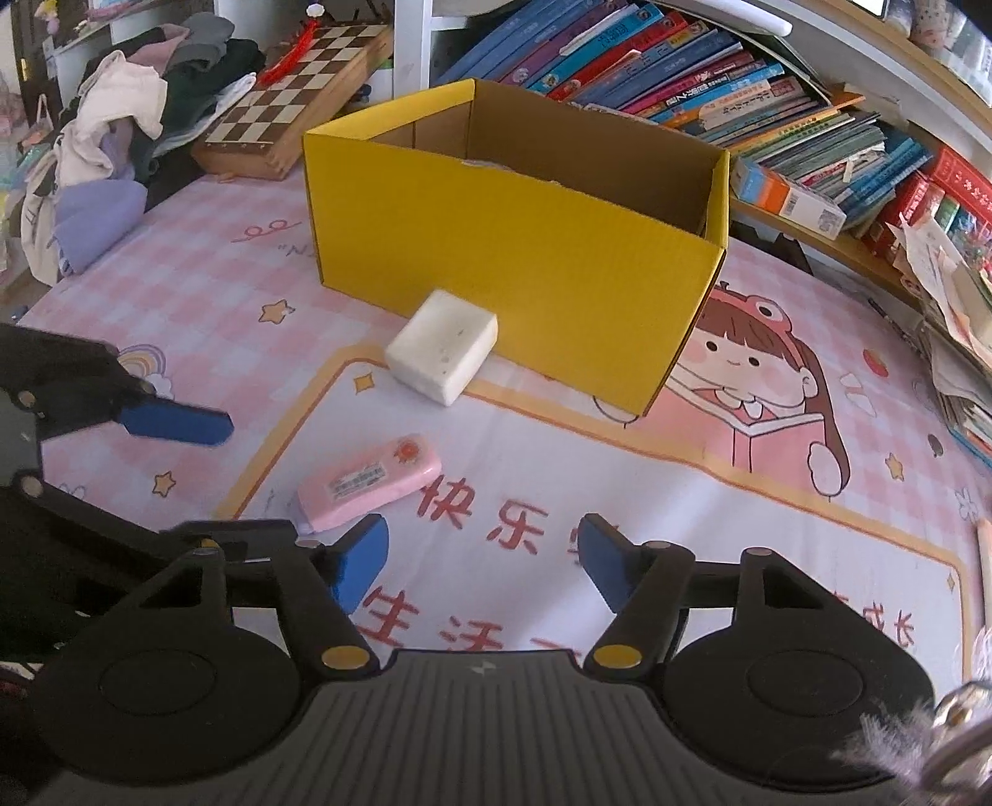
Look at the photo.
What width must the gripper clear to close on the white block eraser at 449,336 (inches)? around 1.8 in
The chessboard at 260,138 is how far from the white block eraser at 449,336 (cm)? around 37.4 cm
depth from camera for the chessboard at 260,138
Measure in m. around 0.396 m
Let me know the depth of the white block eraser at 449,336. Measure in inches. around 9.5 in
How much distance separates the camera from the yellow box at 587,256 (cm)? around 20.4 cm
